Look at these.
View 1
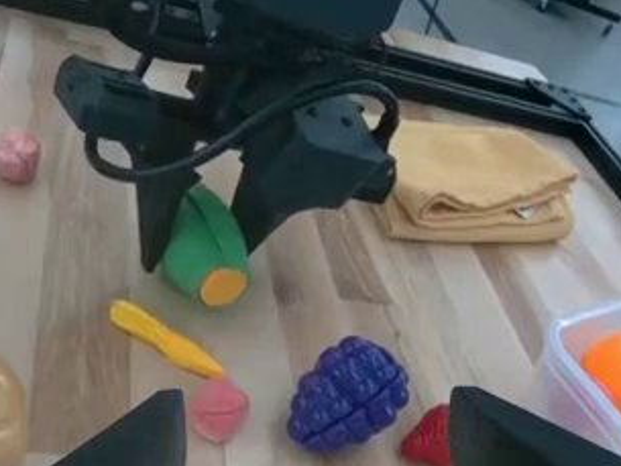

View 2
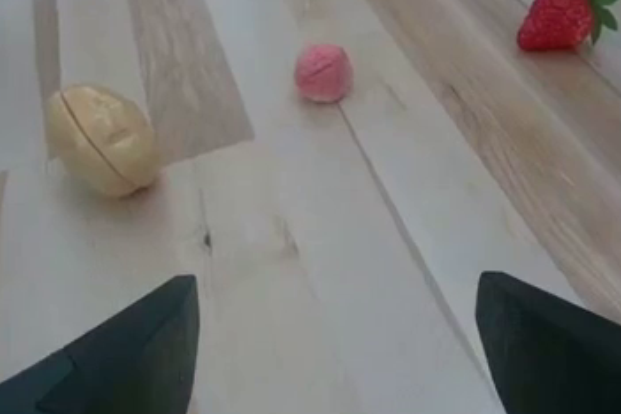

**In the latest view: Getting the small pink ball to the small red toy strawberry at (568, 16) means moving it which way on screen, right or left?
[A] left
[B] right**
[B]

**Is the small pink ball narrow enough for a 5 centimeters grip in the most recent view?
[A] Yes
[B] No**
[A]

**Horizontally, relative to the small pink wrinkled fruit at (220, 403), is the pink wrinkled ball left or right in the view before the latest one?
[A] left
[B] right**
[A]

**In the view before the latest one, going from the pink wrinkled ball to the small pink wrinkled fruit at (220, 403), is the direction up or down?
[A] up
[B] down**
[B]

